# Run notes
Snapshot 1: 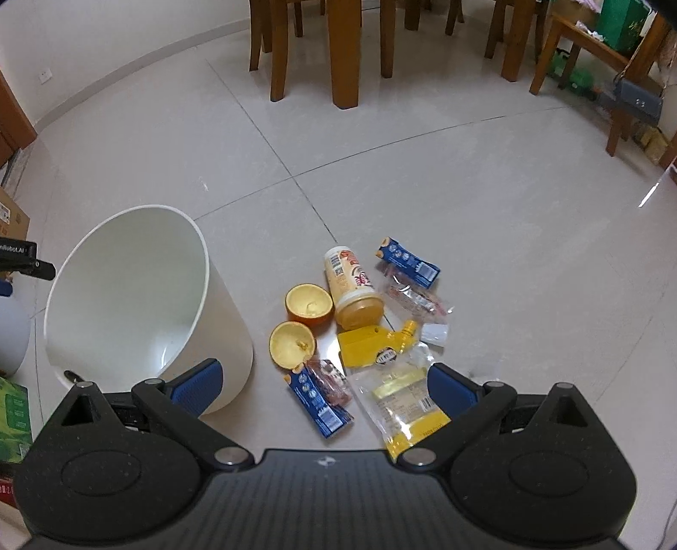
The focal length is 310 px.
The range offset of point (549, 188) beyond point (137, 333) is 12 inches.
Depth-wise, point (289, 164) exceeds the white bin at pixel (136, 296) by 13 inches.
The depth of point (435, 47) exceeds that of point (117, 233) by 35 inches.
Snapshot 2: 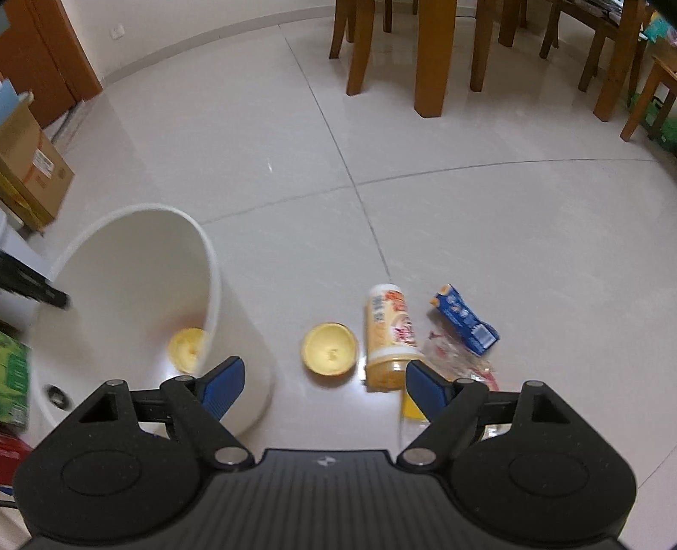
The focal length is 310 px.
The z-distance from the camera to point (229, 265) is 22 inches.
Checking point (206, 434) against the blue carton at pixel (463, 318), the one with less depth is point (206, 434).
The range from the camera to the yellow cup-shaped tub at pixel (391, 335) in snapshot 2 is 16 inches.
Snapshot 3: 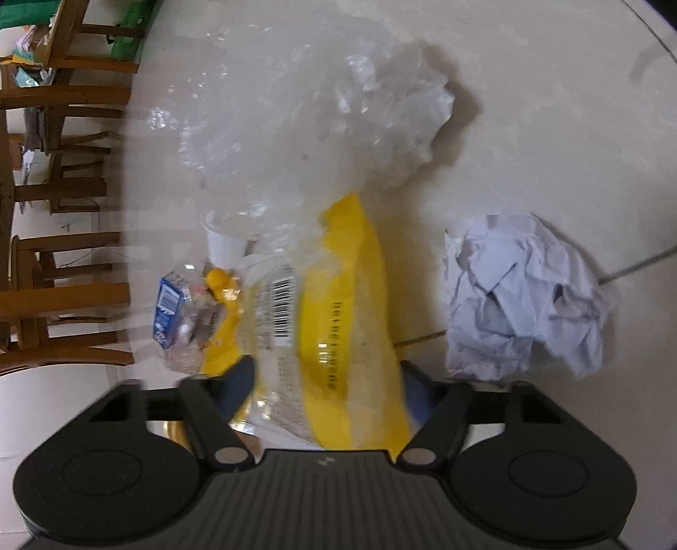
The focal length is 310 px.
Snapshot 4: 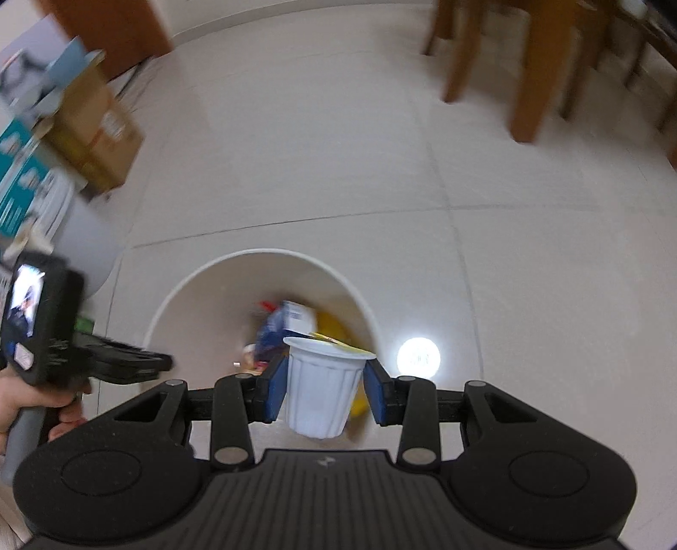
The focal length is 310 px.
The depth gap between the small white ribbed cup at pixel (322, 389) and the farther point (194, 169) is 26 inches.
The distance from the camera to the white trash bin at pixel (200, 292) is 13 inches.
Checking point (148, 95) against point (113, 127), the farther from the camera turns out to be point (148, 95).
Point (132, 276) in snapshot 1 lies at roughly 15 inches from the camera.
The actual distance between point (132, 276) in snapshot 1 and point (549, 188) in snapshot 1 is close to 38 inches.
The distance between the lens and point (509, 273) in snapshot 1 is 23 inches.
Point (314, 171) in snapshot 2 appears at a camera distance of 26 inches.
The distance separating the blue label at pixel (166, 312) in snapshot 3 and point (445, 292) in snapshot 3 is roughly 11 inches.
